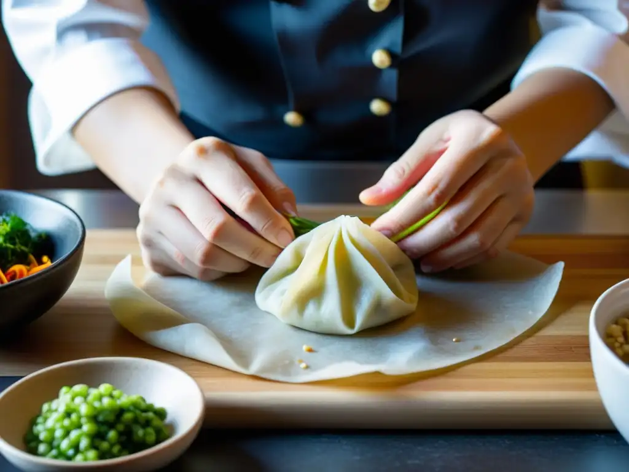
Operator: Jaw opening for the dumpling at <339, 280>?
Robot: Approx. 9.0 centimeters.
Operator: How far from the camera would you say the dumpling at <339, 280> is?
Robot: Approx. 60.7 centimeters.
